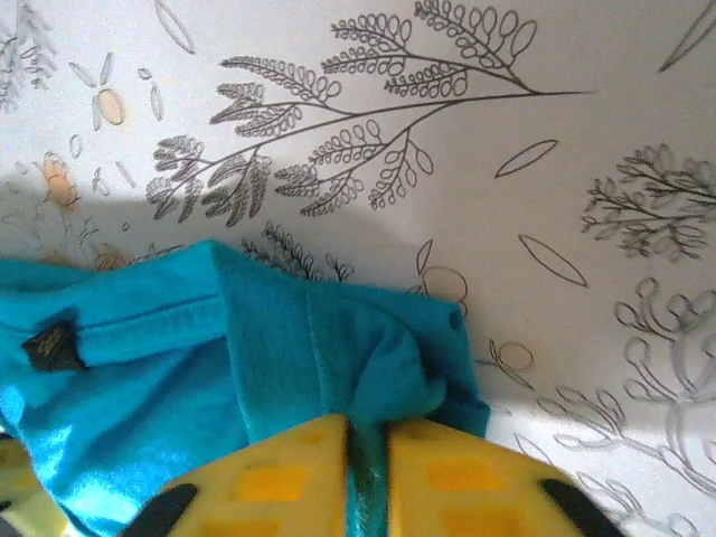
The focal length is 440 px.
Left or right of the gripper: the small dark label?
Answer: Left
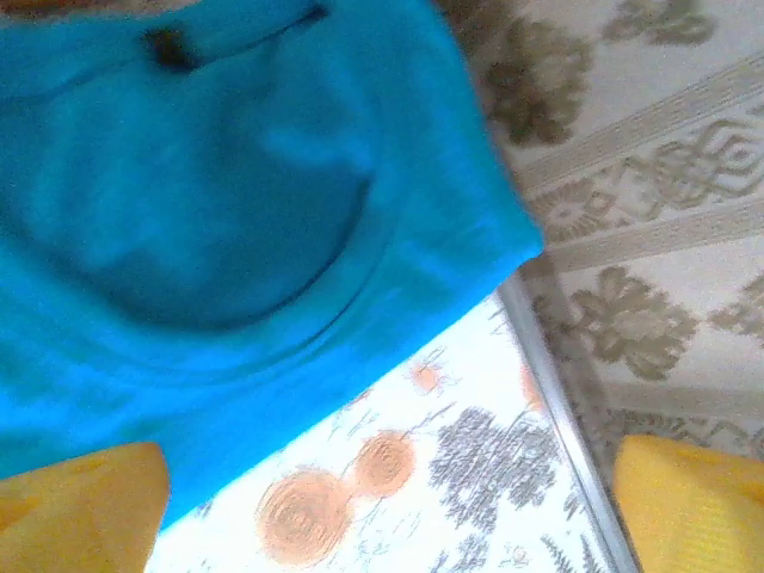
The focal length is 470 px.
Left or right of the gripper: the t-shirt at pixel (239,203)?
Answer: Left
